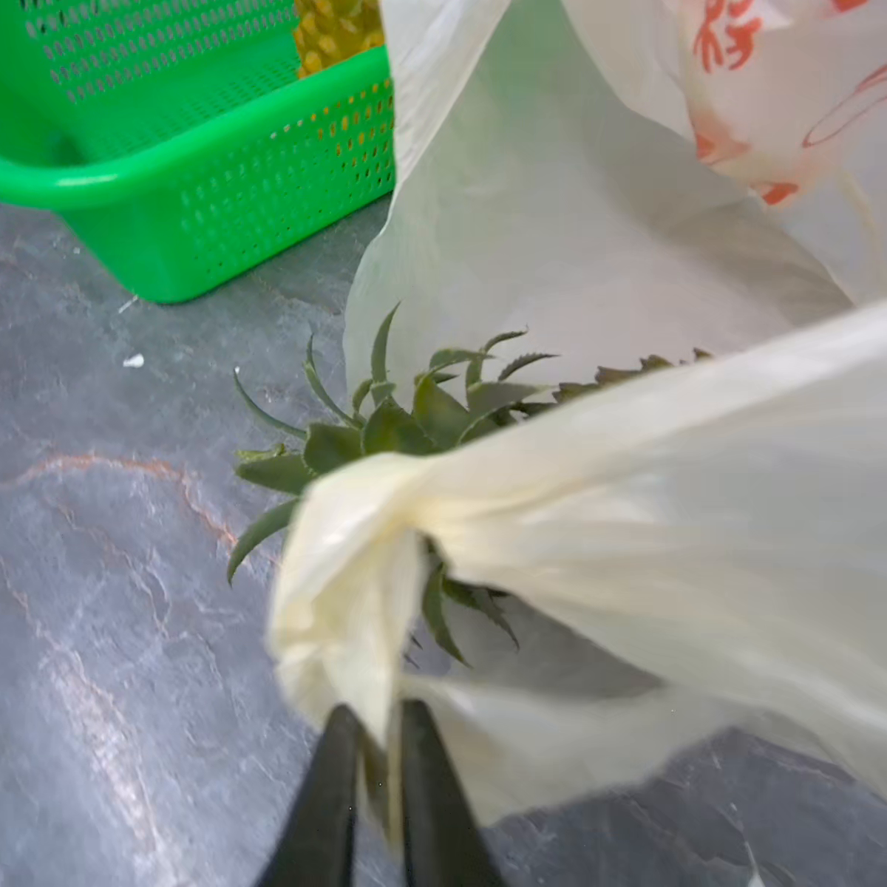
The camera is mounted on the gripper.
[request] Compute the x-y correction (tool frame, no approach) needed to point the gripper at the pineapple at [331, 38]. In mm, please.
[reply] Aiming the tool tip at the pineapple at [331, 38] without moving forward requires 28 millimetres to the left and 149 millimetres up.
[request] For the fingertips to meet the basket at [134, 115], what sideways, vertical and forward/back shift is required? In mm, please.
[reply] The fingertips will meet the basket after a gripper-frame move of 184 millimetres to the left, 126 millimetres up and 364 millimetres forward.
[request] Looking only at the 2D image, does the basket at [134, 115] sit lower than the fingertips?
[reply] No.
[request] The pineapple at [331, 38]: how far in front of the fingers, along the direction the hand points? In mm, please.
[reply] For the fingertips to be even with the pineapple at [331, 38], the arm must advance 259 millimetres.
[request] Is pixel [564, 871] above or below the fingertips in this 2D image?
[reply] In the 2D image, pixel [564, 871] is below the fingertips.
